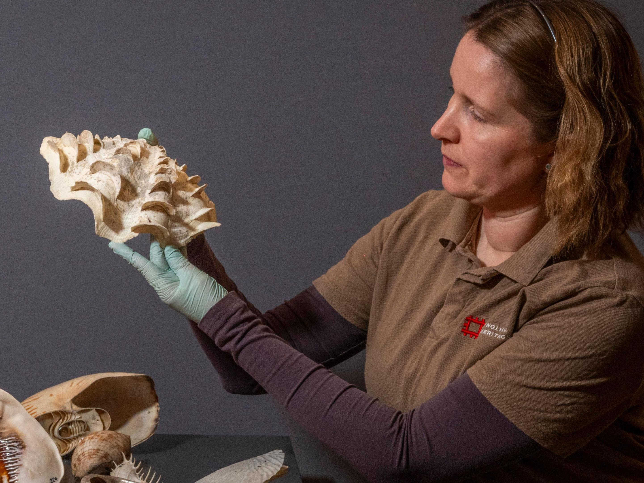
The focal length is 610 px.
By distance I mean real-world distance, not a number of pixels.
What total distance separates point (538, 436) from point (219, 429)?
107 centimetres

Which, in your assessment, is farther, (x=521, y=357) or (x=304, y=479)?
(x=304, y=479)

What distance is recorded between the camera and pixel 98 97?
5.06 feet

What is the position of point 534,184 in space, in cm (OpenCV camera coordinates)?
(36, -10, 105)

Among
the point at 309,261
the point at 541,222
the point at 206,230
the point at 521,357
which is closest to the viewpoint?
the point at 521,357

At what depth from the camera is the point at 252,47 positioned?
62.5 inches

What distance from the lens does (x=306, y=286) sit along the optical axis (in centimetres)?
170

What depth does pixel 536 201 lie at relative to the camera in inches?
42.0

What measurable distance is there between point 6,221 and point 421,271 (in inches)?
42.1

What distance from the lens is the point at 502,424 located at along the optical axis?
897mm

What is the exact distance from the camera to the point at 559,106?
3.19 ft

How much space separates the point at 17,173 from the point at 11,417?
729 millimetres

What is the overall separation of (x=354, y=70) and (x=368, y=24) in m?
0.12

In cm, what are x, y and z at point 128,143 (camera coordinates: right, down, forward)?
(-34, -17, 106)

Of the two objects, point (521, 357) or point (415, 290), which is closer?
point (521, 357)

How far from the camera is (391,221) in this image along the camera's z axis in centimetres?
130

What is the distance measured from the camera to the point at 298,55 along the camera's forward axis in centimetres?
161

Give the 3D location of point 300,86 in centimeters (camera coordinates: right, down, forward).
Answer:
(-6, -41, 162)

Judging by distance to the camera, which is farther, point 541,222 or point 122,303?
point 122,303

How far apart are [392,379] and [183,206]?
50 centimetres

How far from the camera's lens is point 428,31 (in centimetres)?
165

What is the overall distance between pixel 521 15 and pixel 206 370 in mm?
1201

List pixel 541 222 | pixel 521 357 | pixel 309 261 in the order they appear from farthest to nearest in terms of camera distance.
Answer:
1. pixel 309 261
2. pixel 541 222
3. pixel 521 357
